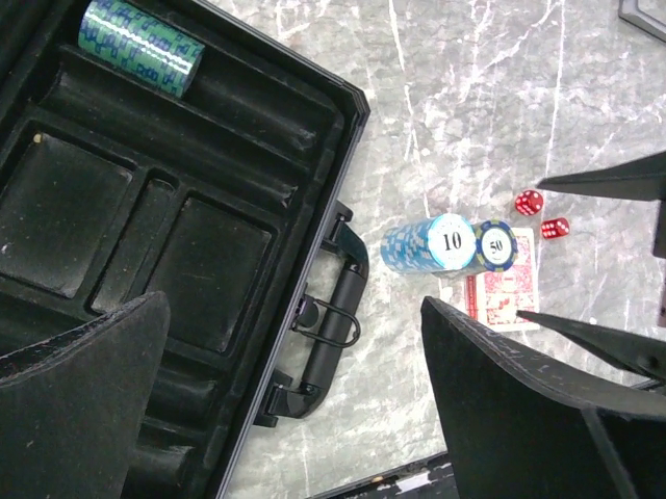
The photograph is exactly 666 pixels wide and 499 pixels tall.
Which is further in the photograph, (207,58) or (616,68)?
(616,68)

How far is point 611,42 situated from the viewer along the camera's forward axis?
51.6 centimetres

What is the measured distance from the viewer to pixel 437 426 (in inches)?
14.86

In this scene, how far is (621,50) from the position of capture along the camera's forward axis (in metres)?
0.52

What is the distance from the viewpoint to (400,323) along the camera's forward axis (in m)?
0.37

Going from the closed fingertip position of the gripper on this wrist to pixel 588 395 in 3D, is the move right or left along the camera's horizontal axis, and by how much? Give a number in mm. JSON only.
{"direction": "right", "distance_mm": 54}

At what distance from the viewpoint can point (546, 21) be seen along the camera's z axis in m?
0.48

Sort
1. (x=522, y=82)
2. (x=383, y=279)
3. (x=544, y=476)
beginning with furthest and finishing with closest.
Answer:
1. (x=522, y=82)
2. (x=383, y=279)
3. (x=544, y=476)

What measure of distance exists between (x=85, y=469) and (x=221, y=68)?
281 millimetres

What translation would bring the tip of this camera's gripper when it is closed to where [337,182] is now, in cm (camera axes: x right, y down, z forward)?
(1.6, -6.4, 16.0)

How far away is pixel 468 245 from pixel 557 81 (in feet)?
0.87

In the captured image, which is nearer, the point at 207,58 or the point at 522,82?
the point at 207,58

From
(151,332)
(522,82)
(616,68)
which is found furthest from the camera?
(616,68)

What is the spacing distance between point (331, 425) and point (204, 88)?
0.27 meters

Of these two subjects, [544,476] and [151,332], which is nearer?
[544,476]

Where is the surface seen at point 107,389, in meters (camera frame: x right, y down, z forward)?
(-0.053, 0.033, 0.103)

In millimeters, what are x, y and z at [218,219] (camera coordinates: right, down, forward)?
(-82, -21, 315)

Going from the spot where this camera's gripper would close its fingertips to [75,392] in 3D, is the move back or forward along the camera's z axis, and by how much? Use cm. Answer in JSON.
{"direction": "back", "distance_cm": 6.0}

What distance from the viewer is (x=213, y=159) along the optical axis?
31.5cm

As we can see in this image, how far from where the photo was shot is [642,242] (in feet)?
1.64

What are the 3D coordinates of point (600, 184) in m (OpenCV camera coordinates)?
(0.170, -0.041, 0.293)

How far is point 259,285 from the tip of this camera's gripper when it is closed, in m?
0.16

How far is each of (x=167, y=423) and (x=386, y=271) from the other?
20.0cm

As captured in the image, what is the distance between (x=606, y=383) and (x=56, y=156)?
1.027 ft

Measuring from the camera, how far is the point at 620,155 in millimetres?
501

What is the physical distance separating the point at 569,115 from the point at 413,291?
0.27m

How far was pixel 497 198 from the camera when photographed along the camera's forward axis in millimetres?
428
